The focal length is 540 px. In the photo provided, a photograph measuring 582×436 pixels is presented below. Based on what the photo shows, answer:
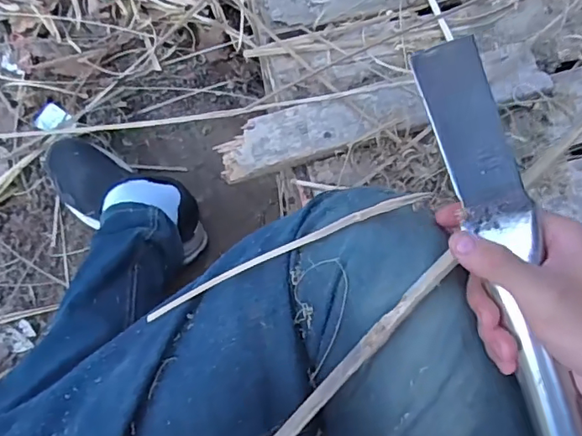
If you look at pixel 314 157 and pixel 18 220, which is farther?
pixel 18 220

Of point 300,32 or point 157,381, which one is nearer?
point 157,381

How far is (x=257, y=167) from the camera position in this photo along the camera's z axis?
467 millimetres

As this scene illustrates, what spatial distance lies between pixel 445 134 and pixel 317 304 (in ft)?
0.40

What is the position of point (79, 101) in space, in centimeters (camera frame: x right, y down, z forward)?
(-33.0, -18.5, 86.9)

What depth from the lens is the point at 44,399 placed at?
0.41 metres

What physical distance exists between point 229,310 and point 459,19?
372 mm

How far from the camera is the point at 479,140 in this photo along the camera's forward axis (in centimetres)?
28.0

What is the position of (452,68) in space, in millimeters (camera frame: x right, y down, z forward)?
(86, -79, 275)

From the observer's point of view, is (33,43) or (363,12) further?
(33,43)

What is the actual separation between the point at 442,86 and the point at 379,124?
184 millimetres

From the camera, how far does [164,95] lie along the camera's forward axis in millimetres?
898

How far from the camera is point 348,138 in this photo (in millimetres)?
463

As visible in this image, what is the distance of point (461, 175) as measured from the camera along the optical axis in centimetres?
28.5

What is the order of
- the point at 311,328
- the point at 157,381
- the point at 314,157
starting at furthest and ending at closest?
1. the point at 314,157
2. the point at 157,381
3. the point at 311,328

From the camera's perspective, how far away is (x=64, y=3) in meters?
0.93

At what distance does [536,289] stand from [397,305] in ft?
0.24

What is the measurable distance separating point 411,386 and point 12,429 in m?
0.29

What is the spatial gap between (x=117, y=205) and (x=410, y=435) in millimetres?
531

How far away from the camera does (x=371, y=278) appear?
301 mm

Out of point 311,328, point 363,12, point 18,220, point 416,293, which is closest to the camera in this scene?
point 416,293

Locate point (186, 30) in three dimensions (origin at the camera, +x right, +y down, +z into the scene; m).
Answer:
(-0.170, -0.314, 0.905)

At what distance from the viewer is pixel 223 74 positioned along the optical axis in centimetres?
89.4
